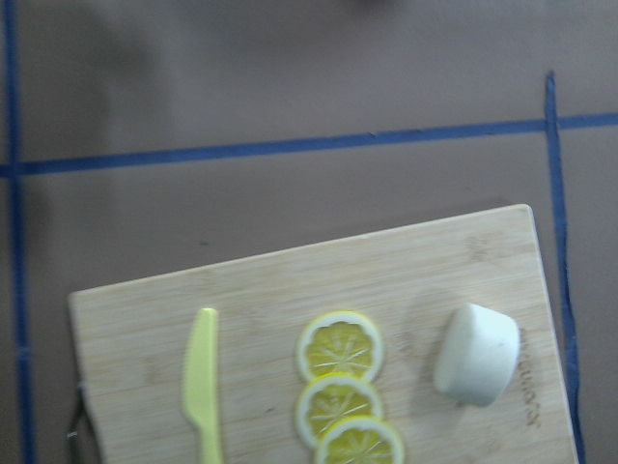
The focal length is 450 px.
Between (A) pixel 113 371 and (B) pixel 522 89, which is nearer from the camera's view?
(A) pixel 113 371

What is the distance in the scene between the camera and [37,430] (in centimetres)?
32.4

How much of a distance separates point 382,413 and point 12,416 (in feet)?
0.876

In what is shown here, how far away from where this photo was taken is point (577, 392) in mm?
330

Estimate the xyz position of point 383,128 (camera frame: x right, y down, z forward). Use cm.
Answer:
(5.5, -7.9, 33.5)

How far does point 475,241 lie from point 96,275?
275mm

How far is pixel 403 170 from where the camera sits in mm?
334

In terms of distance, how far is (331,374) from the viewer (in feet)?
1.021

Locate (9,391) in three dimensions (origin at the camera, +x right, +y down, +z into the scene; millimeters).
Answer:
(-218, 114, 324)

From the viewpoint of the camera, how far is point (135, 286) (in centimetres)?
31.5

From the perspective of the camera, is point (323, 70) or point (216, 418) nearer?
point (216, 418)

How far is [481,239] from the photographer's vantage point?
31.9cm

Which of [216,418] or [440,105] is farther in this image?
[440,105]

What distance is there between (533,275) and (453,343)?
3.10 inches

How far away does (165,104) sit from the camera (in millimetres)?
332

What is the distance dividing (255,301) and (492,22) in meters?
0.272

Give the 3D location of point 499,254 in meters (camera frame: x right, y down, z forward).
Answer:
(0.135, 0.014, 0.319)

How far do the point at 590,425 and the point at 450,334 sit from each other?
0.443 ft

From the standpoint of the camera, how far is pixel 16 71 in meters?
0.331

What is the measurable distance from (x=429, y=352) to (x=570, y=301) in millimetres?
115

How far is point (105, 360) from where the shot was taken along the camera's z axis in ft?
1.027
